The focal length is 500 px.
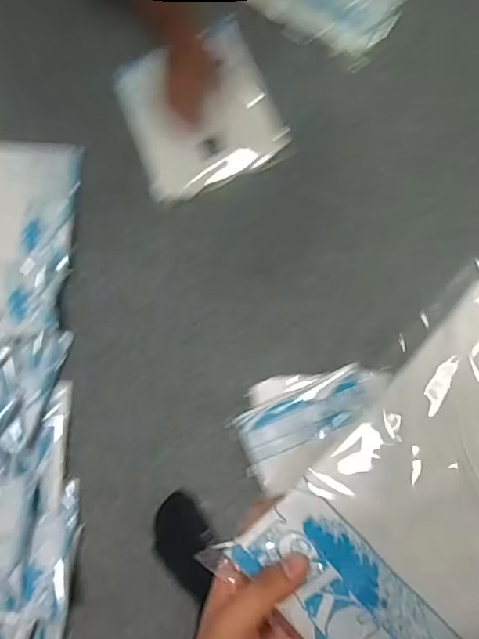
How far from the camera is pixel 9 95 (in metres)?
0.955

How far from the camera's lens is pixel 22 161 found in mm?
921

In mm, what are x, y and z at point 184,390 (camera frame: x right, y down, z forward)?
(-103, 132, 939)

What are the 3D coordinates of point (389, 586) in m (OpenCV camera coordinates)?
(0.093, 0.166, 0.314)

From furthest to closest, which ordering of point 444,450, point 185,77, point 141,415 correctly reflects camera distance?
point 141,415 > point 185,77 > point 444,450

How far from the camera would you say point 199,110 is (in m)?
0.873

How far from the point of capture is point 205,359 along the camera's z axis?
0.935m

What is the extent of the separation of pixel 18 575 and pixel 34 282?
50.3 cm

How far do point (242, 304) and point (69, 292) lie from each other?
31.4 cm

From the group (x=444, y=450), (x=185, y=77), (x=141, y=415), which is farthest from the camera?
(x=141, y=415)

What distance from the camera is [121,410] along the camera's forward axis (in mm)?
936

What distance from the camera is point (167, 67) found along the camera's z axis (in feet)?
2.747

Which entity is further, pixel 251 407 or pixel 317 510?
pixel 251 407

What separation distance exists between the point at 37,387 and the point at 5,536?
255 mm

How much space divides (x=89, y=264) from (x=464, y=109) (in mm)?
734

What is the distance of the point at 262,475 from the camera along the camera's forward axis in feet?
2.775

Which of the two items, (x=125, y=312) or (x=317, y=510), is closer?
(x=317, y=510)

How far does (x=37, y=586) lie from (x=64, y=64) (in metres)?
0.926

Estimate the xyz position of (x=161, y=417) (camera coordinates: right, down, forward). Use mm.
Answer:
(-145, 183, 942)

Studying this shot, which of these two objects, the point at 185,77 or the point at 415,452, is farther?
the point at 185,77

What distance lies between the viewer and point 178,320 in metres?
0.932

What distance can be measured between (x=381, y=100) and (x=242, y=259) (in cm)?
37.0

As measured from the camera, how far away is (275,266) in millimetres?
910
